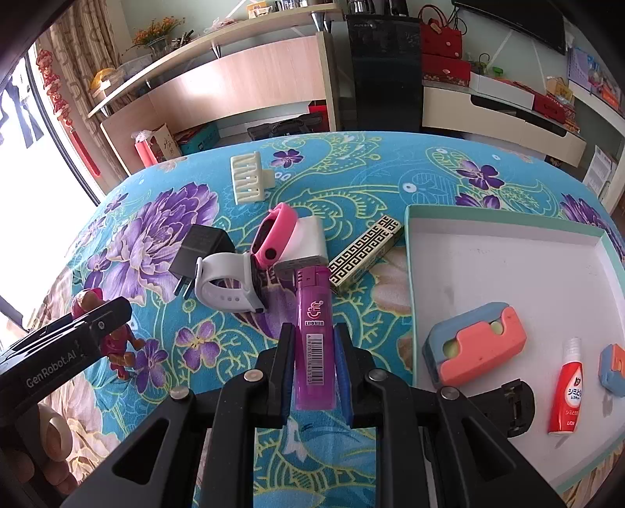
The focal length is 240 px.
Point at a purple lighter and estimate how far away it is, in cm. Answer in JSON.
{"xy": [315, 328], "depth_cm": 11.7}
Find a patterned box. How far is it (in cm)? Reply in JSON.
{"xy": [365, 248], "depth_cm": 17.8}
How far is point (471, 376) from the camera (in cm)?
10.4
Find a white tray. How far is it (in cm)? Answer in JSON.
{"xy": [508, 250], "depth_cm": 16.3}
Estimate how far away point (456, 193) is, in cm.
21.2
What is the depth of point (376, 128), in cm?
102.0
